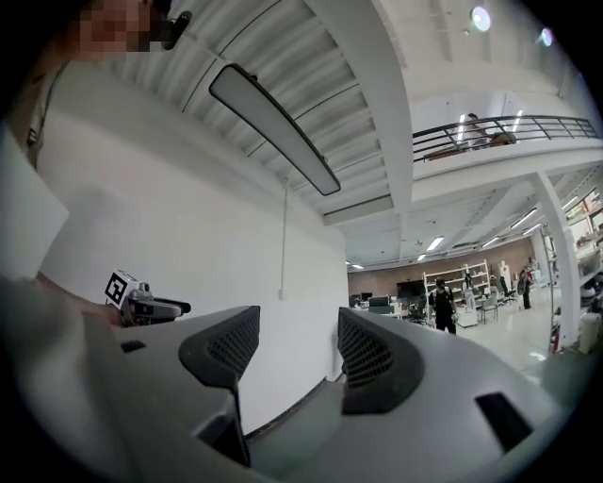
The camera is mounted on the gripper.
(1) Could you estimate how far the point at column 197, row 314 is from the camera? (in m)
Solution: 0.65 m
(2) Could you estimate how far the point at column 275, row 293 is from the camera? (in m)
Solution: 1.20 m
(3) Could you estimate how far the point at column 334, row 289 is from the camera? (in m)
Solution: 2.25 m
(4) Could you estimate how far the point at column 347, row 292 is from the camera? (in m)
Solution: 2.72 m
